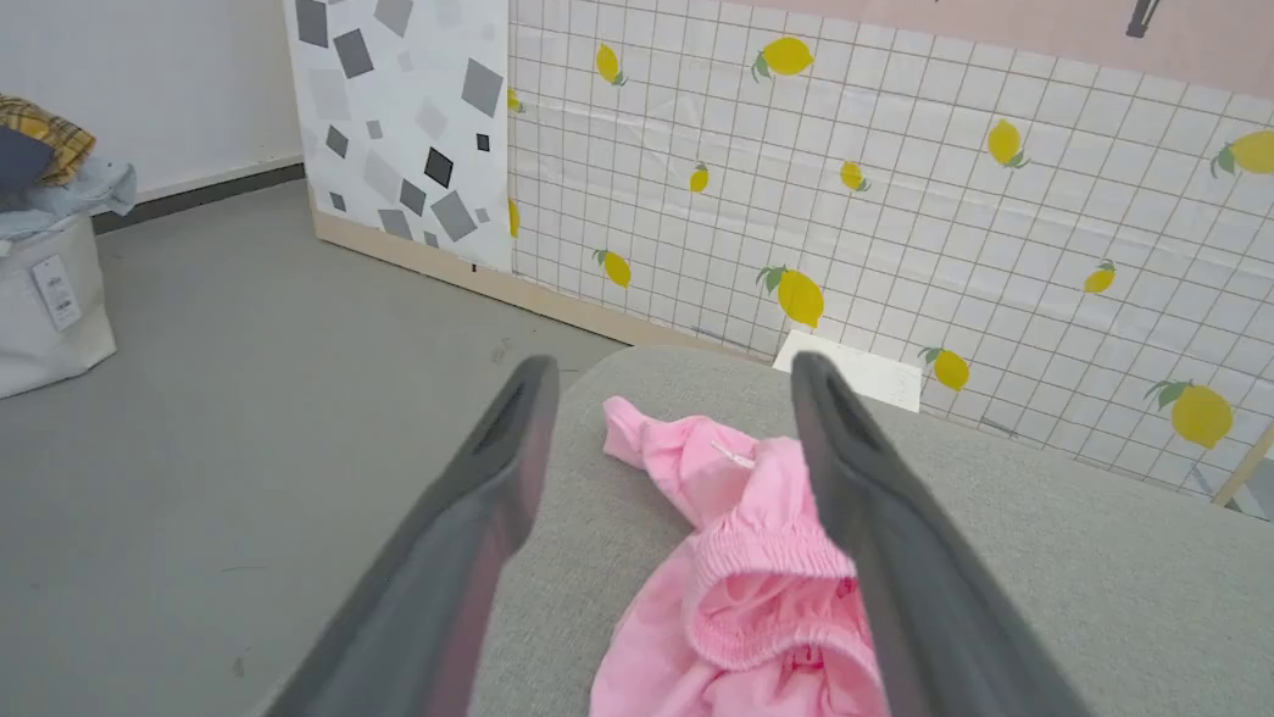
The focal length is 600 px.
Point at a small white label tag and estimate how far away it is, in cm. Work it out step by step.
Position in the image: (49, 271)
Endpoints: (44, 261), (71, 324)
Apparent span = √((71 − 44)² + (324 − 261)²) = 69 px
Physical span ≈ 10.4 cm
Depth = focal length × physical span ÷ apparent span = 600 × 10.4 ÷ 69 = 90.4 cm
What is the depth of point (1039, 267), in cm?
82.4
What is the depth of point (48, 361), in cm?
91.1
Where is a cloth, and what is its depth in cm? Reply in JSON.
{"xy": [11, 112], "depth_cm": 80.1}
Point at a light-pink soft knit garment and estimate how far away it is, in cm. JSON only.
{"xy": [736, 704], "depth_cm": 22.8}
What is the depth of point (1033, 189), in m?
0.788
